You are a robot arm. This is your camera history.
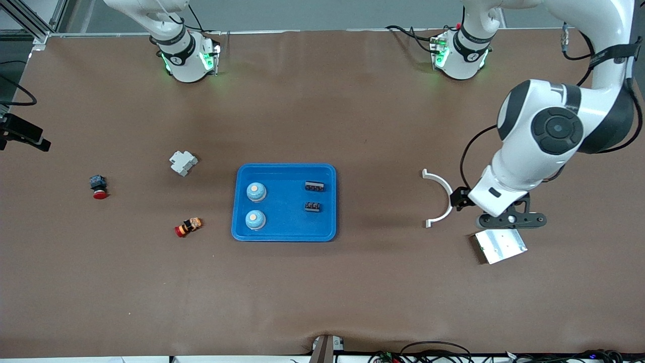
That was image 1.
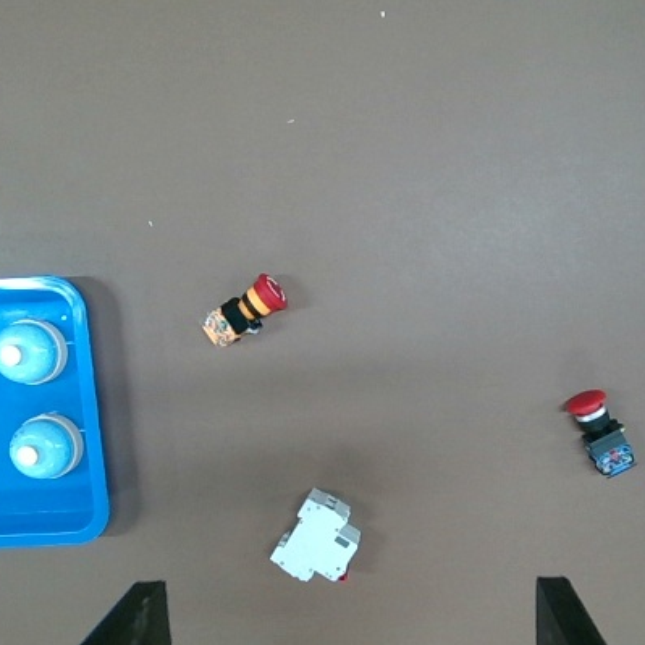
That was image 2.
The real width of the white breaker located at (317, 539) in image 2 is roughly 63 mm.
